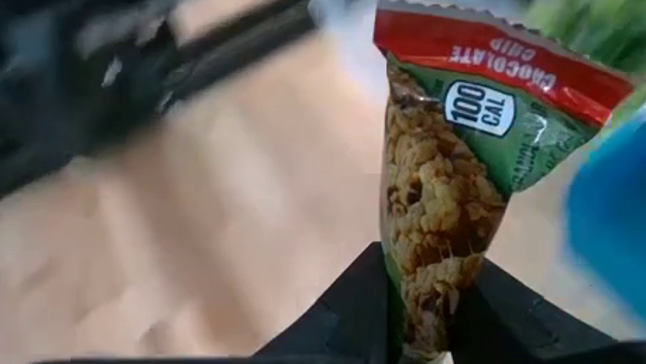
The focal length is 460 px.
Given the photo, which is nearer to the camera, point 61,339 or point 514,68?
point 514,68

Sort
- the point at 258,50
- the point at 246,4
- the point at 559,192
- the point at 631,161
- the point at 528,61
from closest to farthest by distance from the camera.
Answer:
the point at 528,61
the point at 631,161
the point at 559,192
the point at 258,50
the point at 246,4

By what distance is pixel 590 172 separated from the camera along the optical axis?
0.275 m

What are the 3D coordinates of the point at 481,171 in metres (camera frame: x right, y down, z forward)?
(0.026, -0.002, 0.074)

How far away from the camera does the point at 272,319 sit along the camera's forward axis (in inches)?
13.41

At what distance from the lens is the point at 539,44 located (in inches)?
2.77

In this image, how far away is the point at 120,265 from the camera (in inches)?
15.91

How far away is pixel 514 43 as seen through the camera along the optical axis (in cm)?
7.1

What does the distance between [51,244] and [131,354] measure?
0.151 metres

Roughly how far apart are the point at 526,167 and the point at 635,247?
0.299 m

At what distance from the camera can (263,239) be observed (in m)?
0.384

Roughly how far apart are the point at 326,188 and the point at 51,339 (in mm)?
246

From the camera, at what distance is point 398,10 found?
8.0 cm

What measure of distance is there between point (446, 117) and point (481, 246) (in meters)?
0.023

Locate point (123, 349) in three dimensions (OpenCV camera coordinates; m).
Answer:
(-0.148, 0.126, 0.359)

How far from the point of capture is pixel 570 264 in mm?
307

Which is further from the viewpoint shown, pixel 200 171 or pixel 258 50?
pixel 258 50

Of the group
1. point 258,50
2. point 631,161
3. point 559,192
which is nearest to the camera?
point 631,161

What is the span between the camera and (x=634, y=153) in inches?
11.53

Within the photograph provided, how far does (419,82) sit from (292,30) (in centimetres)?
48.3

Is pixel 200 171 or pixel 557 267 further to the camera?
pixel 200 171

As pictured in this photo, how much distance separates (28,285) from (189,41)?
30.8 cm

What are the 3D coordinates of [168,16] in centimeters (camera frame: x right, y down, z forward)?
(-10.2, -11.0, 31.5)
